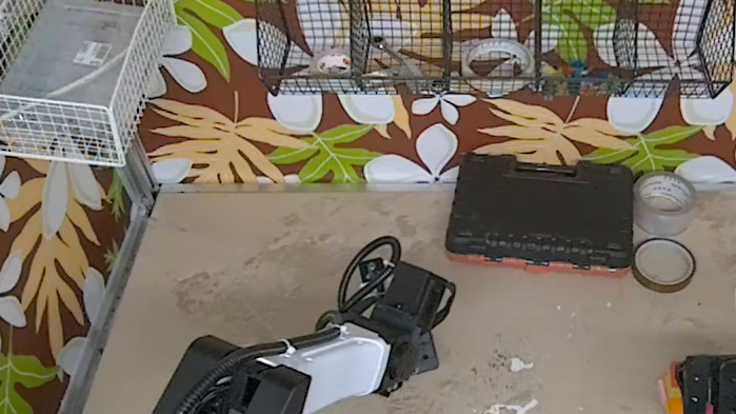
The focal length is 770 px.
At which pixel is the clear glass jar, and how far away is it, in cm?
(662, 203), 120.7 cm
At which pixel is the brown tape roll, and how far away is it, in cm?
(658, 264), 112.3 cm
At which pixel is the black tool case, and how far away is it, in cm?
(578, 218), 113.7 cm
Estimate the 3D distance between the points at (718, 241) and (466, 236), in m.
0.383
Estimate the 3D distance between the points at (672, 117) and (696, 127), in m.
0.049
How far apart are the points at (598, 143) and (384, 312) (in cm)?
53.3
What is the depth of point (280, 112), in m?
1.163
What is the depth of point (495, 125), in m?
1.174
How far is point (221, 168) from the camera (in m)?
1.238
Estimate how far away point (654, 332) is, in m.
1.066
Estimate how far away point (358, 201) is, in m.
1.222
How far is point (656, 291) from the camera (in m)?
1.105
